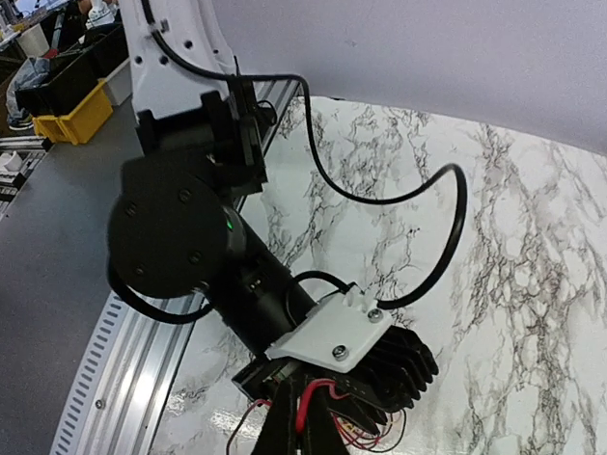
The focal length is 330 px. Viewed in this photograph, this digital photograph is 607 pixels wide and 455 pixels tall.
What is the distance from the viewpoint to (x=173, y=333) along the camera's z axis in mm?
336

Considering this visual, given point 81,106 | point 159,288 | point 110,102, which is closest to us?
point 159,288

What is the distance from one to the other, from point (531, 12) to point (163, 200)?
1.923ft

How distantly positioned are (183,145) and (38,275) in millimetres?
396

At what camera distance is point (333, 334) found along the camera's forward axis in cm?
15.5

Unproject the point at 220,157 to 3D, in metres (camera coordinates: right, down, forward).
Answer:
(-0.053, -0.045, 0.207)

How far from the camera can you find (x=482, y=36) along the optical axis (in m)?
0.433

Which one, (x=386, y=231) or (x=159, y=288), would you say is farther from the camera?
(x=386, y=231)

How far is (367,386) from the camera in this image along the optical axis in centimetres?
13.0

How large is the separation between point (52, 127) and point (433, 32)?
736 mm

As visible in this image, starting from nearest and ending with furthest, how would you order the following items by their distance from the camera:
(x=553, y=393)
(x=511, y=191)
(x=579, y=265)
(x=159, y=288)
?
(x=159, y=288) → (x=553, y=393) → (x=579, y=265) → (x=511, y=191)

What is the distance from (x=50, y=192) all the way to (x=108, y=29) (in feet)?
1.251

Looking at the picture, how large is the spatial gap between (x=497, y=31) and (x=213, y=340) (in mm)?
609

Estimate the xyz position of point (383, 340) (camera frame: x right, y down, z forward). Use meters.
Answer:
(0.037, 0.052, 0.143)

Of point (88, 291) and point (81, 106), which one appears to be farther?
point (81, 106)

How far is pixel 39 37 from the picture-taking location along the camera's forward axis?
5.959 ft

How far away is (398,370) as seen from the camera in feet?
0.415

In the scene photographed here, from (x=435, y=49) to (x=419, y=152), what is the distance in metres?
0.200

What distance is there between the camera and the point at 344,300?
173mm

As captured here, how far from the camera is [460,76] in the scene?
50.5 cm

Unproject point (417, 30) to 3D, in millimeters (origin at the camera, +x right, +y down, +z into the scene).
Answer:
(190, -325, 461)

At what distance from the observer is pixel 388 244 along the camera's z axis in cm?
38.1

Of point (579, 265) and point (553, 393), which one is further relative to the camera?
point (579, 265)
